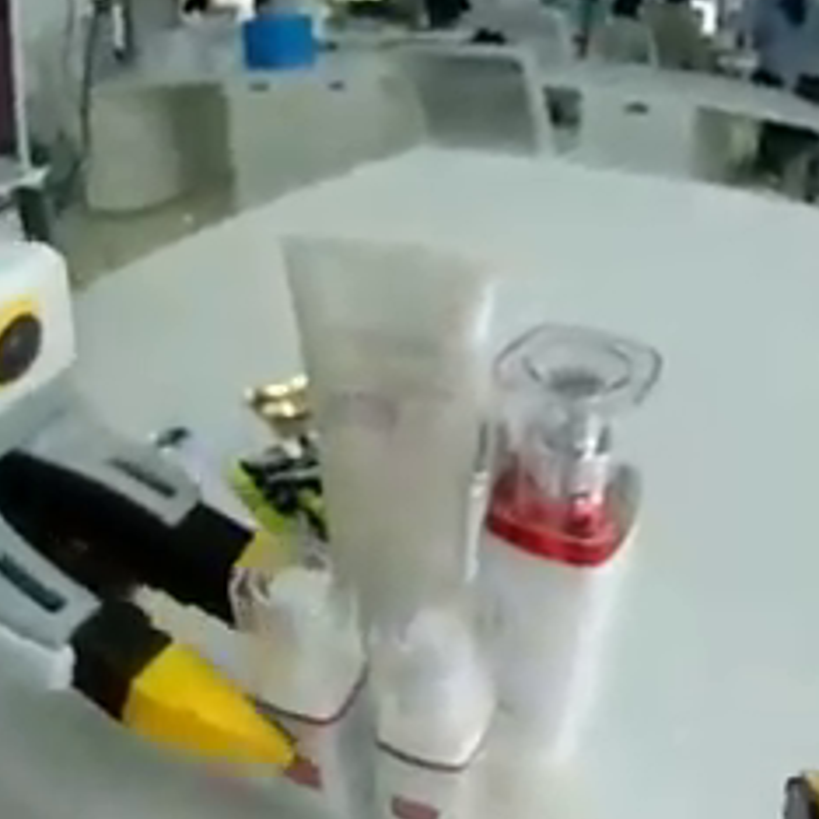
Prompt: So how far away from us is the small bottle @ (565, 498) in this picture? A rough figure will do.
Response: ~18 cm

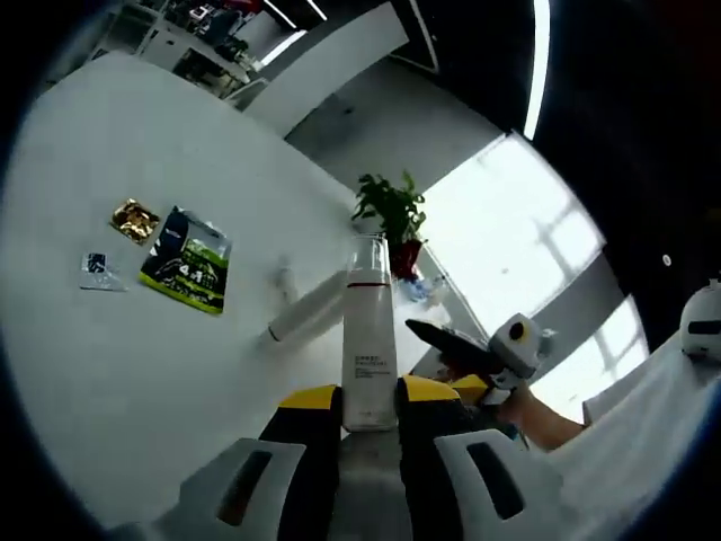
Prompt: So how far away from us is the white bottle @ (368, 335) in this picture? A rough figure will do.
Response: ~12 cm

